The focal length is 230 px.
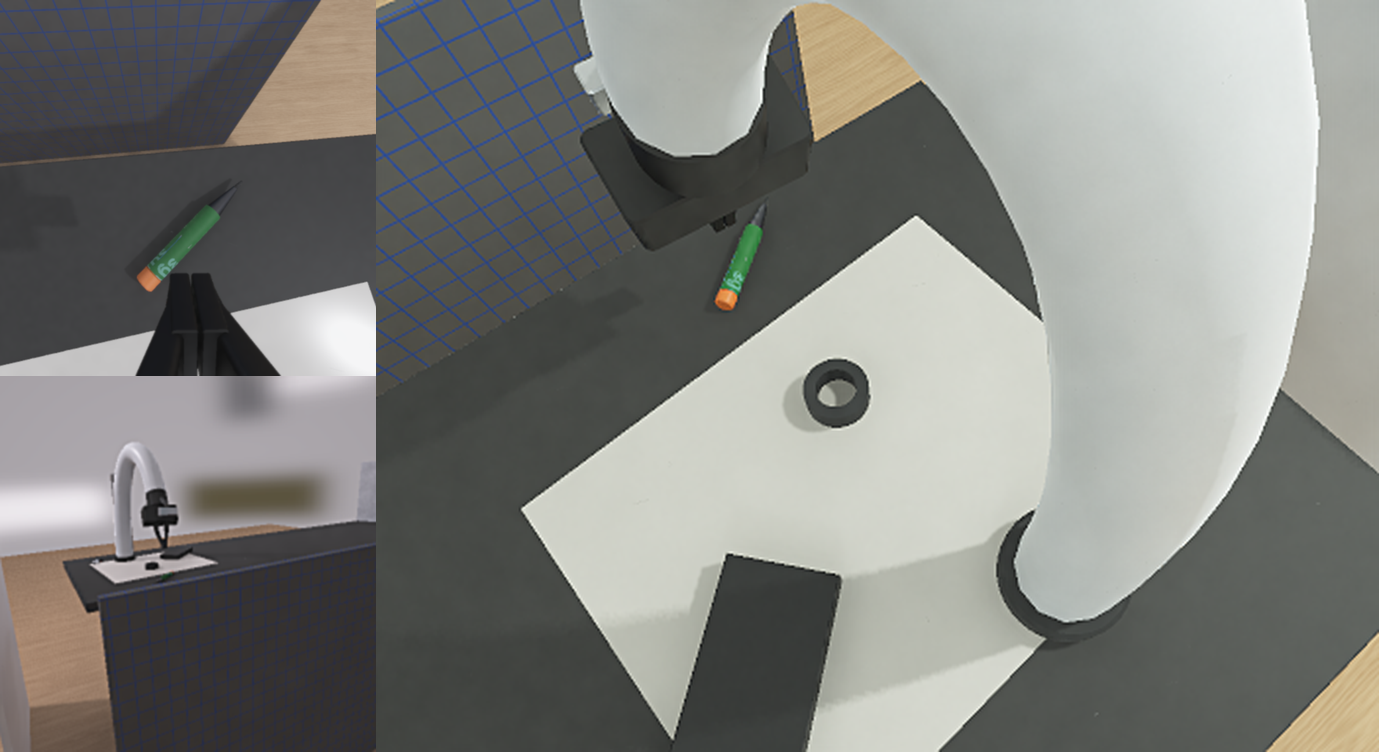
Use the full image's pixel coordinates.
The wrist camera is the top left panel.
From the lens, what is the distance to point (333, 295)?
0.675 feet

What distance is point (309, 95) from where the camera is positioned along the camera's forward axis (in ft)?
3.46

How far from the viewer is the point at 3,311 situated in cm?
17.0

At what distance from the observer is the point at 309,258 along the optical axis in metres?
0.21

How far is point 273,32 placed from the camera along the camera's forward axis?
1.447 ft

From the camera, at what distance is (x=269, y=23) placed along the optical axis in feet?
1.38

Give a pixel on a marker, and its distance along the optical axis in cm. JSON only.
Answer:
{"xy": [185, 240], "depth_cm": 18.4}

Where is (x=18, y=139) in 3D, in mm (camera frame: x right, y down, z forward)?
(-524, -148, 676)

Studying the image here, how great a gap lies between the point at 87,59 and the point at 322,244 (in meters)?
0.48

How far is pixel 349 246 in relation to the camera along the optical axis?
218mm

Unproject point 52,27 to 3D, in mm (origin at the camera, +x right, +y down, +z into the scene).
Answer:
(-218, -257, 356)

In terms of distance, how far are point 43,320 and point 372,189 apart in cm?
31.2

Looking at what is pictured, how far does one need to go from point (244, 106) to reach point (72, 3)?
0.49 m

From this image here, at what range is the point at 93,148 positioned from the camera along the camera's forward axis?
81.3 centimetres
